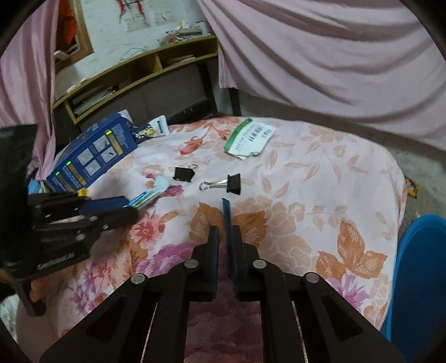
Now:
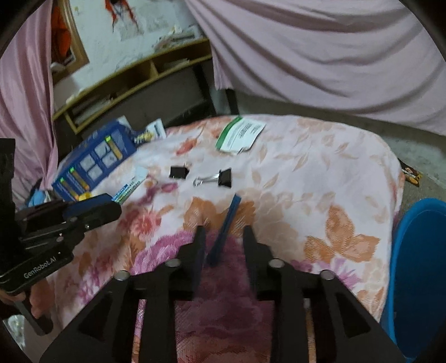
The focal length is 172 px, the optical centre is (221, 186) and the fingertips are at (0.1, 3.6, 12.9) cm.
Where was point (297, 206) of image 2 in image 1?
[309, 219]
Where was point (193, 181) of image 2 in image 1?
[199, 185]
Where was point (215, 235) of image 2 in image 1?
[225, 247]
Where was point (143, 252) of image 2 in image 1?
[146, 260]
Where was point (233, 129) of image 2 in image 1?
[243, 132]
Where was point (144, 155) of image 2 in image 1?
[146, 153]
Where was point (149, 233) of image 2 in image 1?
[152, 240]
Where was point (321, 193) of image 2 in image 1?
[333, 207]
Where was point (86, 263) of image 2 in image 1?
[81, 266]
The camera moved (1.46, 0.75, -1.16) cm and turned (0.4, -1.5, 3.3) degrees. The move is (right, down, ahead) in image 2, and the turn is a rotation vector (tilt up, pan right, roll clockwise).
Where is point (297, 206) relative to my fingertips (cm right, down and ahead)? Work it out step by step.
In image 1: (309, 219)
Lens distortion: too large to triangulate
Depth ~ 14.8 cm
Right of the camera ~ 7.1 cm
Down from the camera ~ 1.9 cm
Offset = (right, down, depth) - fingertips = (7.1, 1.9, 14.8) - (0.1, 3.6, 12.9) = (7.0, -1.7, 1.9) cm
If I closed now, would that point be between the fingertips? no
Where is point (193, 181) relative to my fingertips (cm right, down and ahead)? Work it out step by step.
In image 1: (199, 185)
Lens distortion: small
Without the rotation = (199, 185) rotated by (-0.4, 1.5, -3.3) degrees = (204, 187)
Shift in x = 204 - 193 = 11 px
Pixels from centre = 204 - 221 = -17 px
Depth = (focal length * move right - pixels from centre * move ahead) / shift = (172 * 1.46 - (-17) * (-1.16)) / 11 = (251.12 - 19.72) / 11 = 231.4 / 11 = 21.0 cm
Right of the camera = (x - centre x) * depth / focal length = (193 - 221) * 21.0 / 172 = -3.4 cm
Down from the camera = (y - centre y) * depth / focal length = (181 - 186) * 21.0 / 172 = -0.6 cm
Offset = (right, down, depth) - fingertips = (-3.4, -0.6, 21.0) - (0.1, 3.6, 12.9) = (-3.5, -4.2, 8.1) cm
If I closed now, would that point be between the fingertips? no
